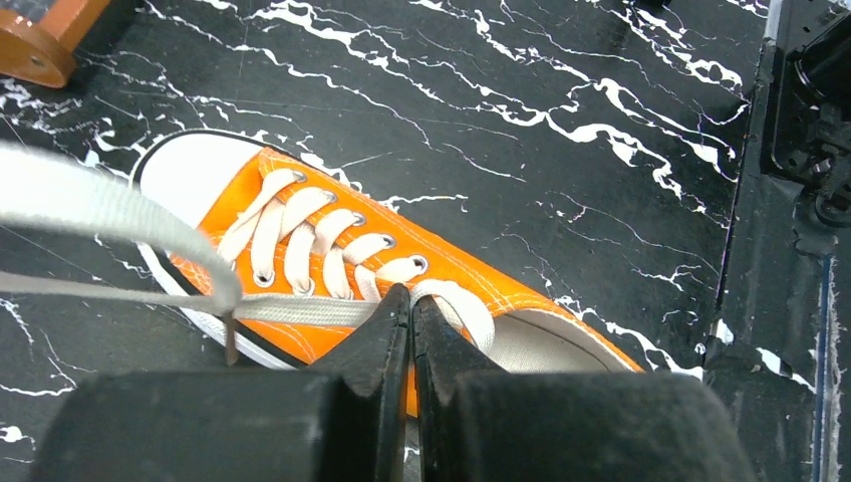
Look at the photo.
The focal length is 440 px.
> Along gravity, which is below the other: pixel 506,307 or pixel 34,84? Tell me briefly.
Pixel 34,84 is lower.
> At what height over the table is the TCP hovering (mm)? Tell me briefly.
The tips are 71 mm up.
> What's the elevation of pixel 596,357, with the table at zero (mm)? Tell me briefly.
It's 58 mm up.
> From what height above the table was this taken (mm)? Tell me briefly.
The camera is at 216 mm.
